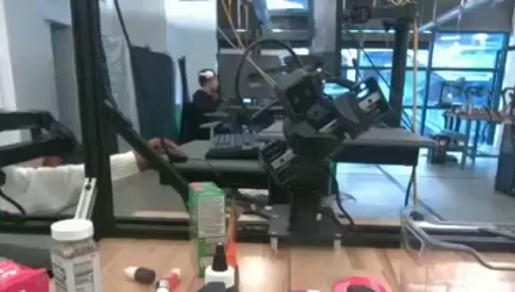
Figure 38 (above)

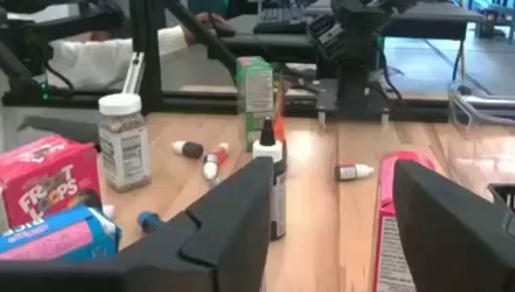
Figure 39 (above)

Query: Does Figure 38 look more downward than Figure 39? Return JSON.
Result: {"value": "no"}
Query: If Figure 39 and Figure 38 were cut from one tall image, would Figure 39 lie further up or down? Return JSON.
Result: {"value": "down"}
